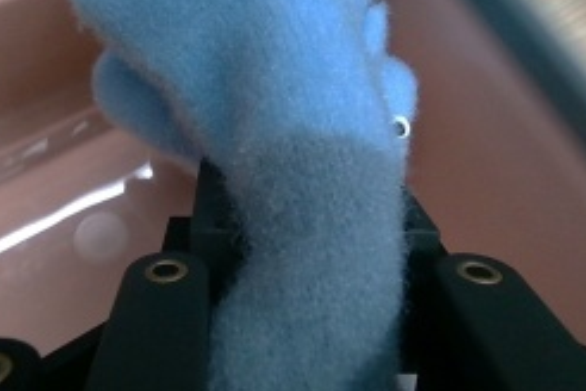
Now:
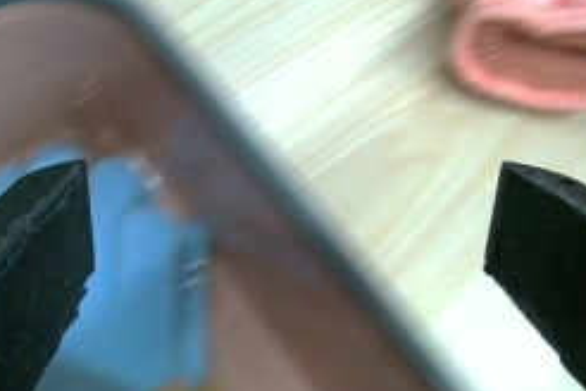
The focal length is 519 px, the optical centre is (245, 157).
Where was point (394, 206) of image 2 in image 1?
hidden
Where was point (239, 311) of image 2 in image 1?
hidden
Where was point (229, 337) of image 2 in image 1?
hidden
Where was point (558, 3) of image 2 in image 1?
out of view
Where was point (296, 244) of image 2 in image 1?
[568, 162]
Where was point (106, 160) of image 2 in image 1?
hidden
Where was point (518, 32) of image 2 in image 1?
out of view
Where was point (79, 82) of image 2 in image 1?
out of view
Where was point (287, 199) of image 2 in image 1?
[578, 101]
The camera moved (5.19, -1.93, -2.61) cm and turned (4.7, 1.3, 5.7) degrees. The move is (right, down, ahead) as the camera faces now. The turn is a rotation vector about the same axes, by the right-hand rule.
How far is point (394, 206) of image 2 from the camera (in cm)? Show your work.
In image 1: hidden, so can't triangulate
Estimated depth ≈ 23.0 cm
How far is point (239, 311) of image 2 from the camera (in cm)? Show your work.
In image 1: hidden, so can't triangulate
Estimated depth ≈ 20.4 cm
